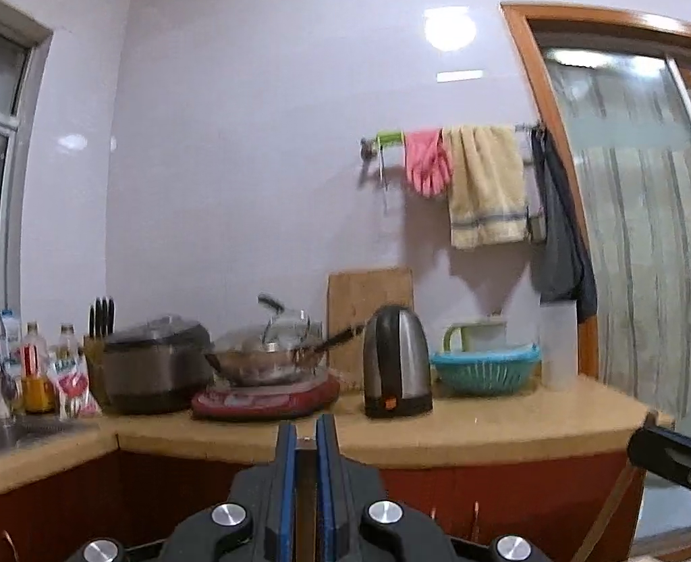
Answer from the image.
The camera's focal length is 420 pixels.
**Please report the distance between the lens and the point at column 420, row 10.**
about 130.2 cm

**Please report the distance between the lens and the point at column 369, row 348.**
about 83.2 cm

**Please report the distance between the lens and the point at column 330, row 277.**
about 127.6 cm

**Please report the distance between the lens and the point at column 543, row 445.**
about 58.1 cm

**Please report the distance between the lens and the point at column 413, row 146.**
about 115.4 cm

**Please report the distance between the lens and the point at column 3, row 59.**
about 111.5 cm

